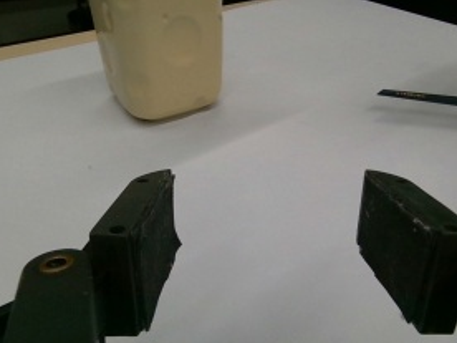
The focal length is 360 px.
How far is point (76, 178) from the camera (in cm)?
23.7
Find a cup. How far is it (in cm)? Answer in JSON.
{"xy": [159, 55], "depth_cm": 25.1}
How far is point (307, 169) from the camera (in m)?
0.25
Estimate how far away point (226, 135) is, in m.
0.28
